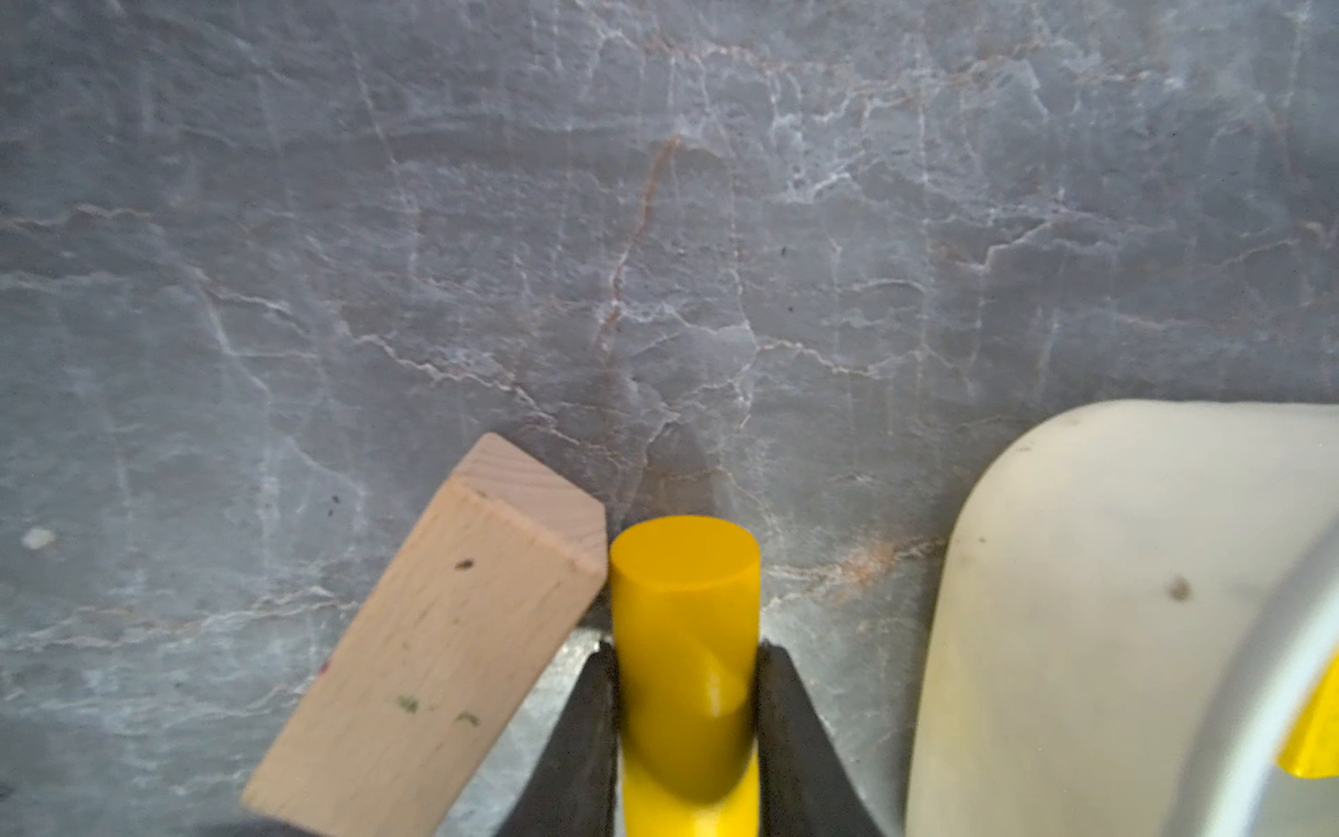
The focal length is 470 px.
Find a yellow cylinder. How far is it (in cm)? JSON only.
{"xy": [685, 565], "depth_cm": 8.2}
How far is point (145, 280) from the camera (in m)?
0.083
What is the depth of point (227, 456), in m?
0.090
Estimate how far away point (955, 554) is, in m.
0.110
